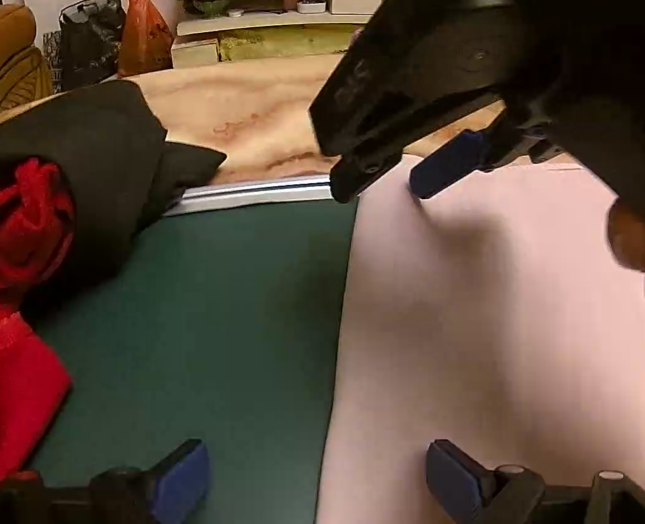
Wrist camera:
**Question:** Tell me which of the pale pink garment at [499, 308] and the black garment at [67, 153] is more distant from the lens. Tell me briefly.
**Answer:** The pale pink garment is further away.

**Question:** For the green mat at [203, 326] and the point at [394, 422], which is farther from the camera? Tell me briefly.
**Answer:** Farther: the green mat at [203, 326]

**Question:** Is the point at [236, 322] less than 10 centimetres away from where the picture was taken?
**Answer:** no

